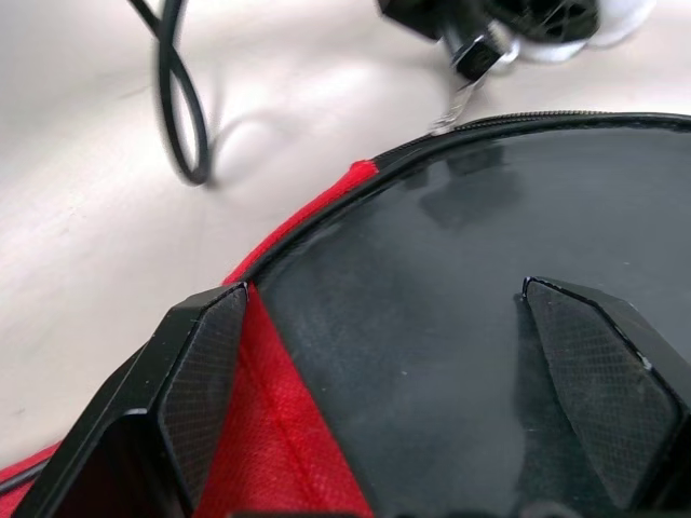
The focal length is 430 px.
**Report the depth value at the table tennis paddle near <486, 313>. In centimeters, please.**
about 10.3 cm

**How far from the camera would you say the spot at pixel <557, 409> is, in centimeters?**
about 8.8 cm

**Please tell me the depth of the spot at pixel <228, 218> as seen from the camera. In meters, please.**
about 0.131 m

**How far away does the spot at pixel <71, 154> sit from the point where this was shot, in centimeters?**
about 15.0 cm

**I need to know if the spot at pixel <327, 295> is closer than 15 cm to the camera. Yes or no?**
yes

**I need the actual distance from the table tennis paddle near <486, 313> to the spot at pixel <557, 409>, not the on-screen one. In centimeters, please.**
about 2.6 cm

